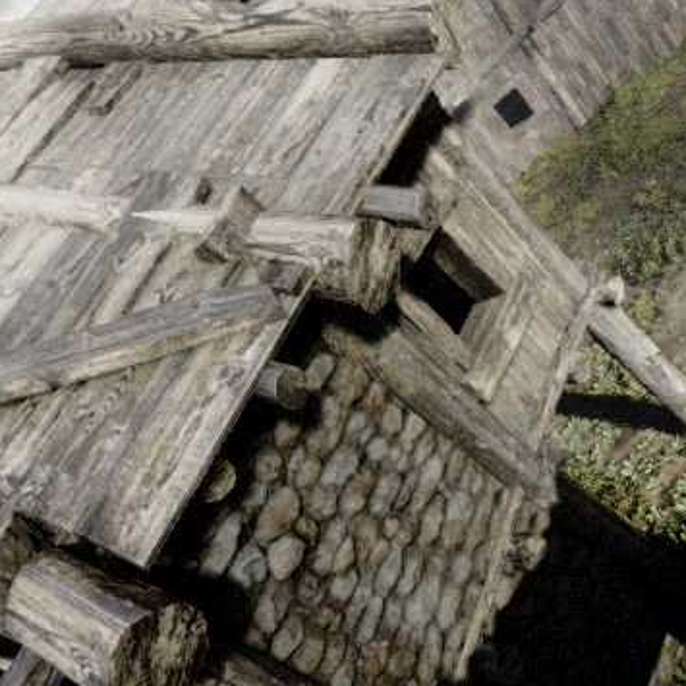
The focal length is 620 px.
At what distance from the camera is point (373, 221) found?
13.0 ft

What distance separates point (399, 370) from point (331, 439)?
2.50 ft

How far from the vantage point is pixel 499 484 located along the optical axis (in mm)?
5267

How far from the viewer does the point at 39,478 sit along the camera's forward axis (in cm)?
387

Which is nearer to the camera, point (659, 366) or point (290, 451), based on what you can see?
point (290, 451)

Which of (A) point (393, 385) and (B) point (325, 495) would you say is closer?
(B) point (325, 495)

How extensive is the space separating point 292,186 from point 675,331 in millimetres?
7294

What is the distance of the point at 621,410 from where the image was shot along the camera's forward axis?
902cm

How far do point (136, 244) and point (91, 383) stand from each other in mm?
1135

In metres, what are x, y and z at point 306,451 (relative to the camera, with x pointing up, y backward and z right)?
(-0.80, -4.42, -0.25)

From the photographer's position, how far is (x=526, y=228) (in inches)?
240

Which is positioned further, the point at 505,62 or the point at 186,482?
the point at 505,62

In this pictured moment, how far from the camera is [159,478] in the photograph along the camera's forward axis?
3.50 m

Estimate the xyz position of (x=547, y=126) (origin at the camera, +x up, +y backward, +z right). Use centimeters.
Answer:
(539, -1610, 528)

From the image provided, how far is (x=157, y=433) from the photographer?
3.71 metres

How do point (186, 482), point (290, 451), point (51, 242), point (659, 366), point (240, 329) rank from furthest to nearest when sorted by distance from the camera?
1. point (659, 366)
2. point (51, 242)
3. point (290, 451)
4. point (240, 329)
5. point (186, 482)

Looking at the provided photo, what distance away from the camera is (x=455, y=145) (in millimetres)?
5747

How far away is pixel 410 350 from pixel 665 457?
519 cm

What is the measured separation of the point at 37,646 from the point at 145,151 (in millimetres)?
4028

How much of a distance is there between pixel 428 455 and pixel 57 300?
9.96ft

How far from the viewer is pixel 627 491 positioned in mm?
7985

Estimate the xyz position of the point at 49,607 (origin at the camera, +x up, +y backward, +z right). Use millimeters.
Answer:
(-1319, -3073, -1431)

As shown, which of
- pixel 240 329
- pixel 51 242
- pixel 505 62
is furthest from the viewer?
pixel 505 62
